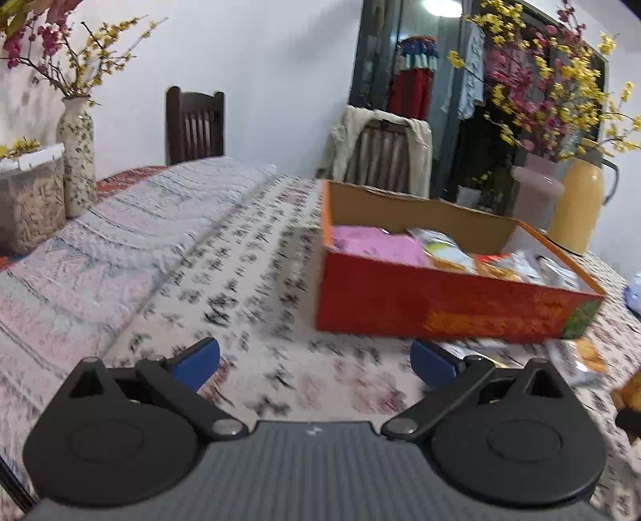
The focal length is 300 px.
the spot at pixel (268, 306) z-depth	254 mm.
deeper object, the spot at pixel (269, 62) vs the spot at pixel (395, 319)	The spot at pixel (269, 62).
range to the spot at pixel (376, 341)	230 mm.
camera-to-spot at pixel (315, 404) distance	171 mm.
